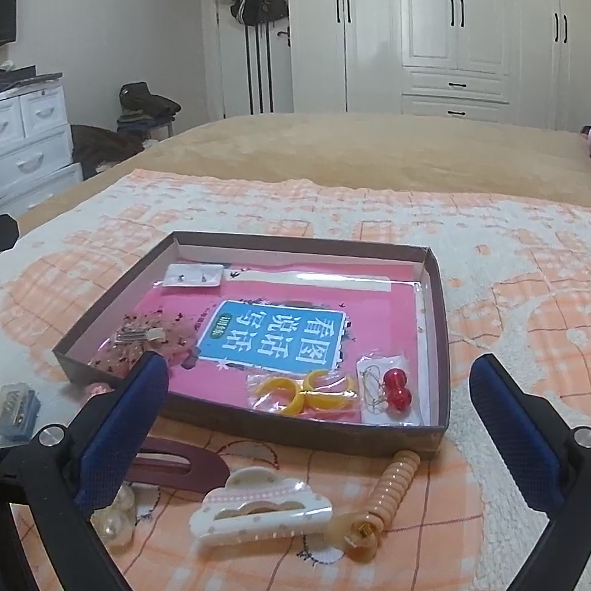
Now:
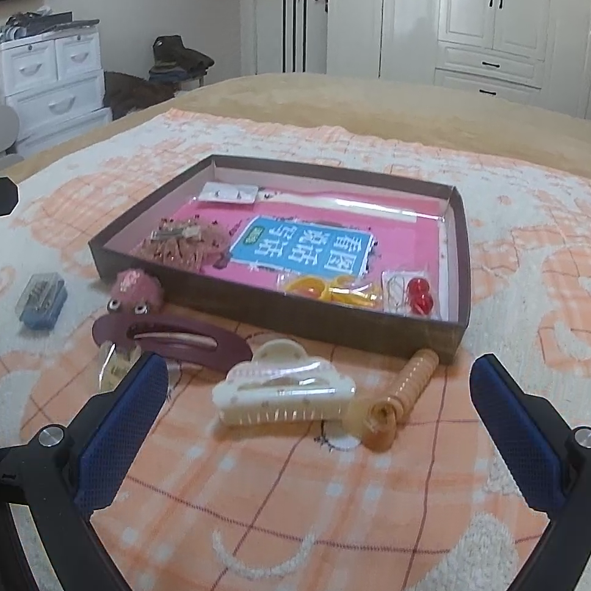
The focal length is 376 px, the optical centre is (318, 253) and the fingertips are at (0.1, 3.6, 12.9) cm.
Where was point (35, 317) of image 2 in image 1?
[11, 431]
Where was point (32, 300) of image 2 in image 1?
[6, 413]
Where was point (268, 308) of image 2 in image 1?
[238, 422]
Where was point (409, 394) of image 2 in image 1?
[390, 506]
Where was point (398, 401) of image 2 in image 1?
[378, 517]
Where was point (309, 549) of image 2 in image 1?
out of view
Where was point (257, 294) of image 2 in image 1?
[226, 411]
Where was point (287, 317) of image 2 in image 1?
[259, 430]
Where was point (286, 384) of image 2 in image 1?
[262, 510]
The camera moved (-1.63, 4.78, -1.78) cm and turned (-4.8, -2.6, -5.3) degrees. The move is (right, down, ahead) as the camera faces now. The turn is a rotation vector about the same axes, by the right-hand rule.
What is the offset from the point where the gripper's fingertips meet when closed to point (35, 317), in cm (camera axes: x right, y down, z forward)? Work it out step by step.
In image 1: (11, 431)
Lens distortion: too large to triangulate
Depth by eye ≈ 22.4 cm
Right of the camera ≈ -21.7 cm
Down from the camera ≈ 4.9 cm
Offset = (right, down, depth) − fingertips = (-21.7, 4.9, 22.4) − (0.1, 3.6, 12.9) = (-21.8, 1.3, 9.5) cm
Between the fingers? no
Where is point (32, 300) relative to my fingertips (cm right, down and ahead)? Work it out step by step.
In image 1: (6, 413)
Lens distortion: too large to triangulate
Depth by eye ≈ 23.0 cm
Right of the camera ≈ -22.6 cm
Down from the camera ≈ 3.7 cm
Offset = (right, down, depth) − fingertips = (-22.6, 3.7, 23.0) − (0.1, 3.6, 12.9) = (-22.7, 0.1, 10.1) cm
Between the fingers? no
